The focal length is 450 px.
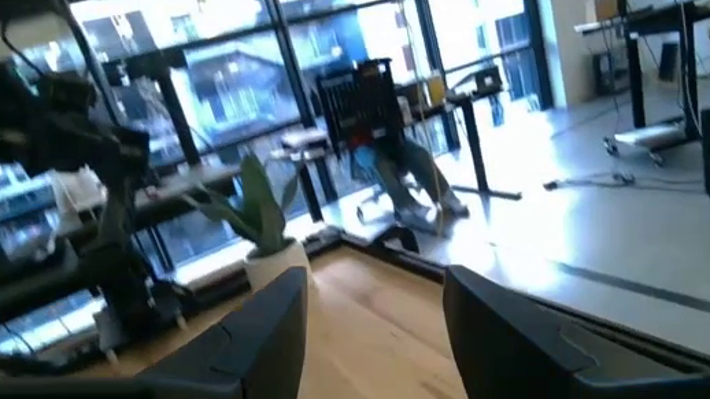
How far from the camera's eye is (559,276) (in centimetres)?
219.5

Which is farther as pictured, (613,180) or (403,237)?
(613,180)

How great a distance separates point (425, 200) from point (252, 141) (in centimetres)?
148.0

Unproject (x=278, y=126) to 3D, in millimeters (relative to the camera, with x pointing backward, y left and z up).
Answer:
(-3723, 643, 608)

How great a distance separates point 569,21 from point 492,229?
2.941 m

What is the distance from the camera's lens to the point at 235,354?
0.204 feet

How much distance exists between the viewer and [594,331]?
415mm

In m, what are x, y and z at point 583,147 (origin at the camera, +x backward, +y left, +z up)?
(-3.926, -1.963, 0.447)

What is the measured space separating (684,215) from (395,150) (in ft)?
5.536

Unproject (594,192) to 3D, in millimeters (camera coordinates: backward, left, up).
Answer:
(-3004, -1576, 44)

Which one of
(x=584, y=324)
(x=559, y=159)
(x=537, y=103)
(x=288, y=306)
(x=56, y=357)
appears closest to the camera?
(x=288, y=306)

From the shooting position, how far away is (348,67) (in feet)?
8.317

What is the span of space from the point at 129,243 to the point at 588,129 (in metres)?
4.603

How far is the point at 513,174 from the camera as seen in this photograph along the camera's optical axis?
12.149ft

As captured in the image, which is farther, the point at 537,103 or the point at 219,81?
the point at 537,103

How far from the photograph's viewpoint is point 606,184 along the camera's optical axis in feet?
10.085

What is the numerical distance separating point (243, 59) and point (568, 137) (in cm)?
307.3

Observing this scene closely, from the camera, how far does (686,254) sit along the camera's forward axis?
209.2 centimetres

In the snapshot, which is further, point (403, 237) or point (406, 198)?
point (406, 198)

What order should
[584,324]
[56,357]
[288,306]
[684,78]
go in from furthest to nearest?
[684,78] → [56,357] → [584,324] → [288,306]

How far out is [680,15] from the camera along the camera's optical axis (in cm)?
293.2

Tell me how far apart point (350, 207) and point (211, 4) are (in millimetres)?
1949

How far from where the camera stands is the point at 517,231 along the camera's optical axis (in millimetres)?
2790
